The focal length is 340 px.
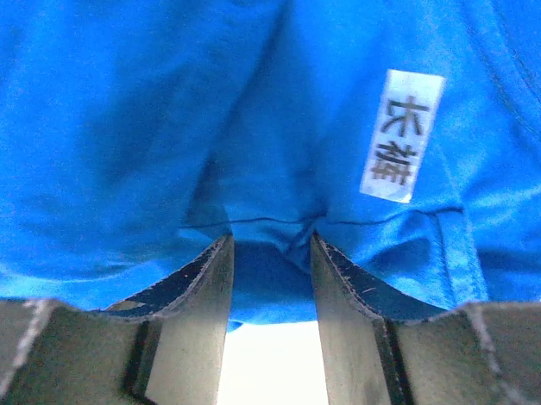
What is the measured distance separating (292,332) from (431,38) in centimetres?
14.4

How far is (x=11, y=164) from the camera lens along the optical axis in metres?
0.13

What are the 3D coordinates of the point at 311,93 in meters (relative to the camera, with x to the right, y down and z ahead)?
(0.016, -0.041, 0.126)

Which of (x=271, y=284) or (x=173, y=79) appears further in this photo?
(x=271, y=284)

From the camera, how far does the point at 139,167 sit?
0.443ft

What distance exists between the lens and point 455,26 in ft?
0.37

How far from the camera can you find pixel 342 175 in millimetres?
136

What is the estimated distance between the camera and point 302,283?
0.15 m

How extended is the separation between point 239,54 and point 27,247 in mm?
113

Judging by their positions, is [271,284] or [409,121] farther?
[271,284]

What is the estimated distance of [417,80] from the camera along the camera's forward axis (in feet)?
0.40

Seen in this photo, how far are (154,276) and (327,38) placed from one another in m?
0.12

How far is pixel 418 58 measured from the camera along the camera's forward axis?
0.392 ft

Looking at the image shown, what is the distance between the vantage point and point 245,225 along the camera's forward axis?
14.7cm

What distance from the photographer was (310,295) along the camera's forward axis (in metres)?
0.15

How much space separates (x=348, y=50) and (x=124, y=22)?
0.249ft

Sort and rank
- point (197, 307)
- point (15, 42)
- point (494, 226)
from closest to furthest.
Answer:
point (197, 307) < point (15, 42) < point (494, 226)

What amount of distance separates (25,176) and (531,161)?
0.633 feet

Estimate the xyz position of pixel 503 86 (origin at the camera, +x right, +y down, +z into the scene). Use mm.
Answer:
(83, -41, 118)

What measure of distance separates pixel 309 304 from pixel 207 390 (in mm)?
70

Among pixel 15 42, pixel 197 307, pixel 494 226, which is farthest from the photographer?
pixel 494 226

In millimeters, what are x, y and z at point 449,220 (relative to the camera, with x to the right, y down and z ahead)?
(72, 7, 134)

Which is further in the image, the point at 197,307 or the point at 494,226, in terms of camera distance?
the point at 494,226
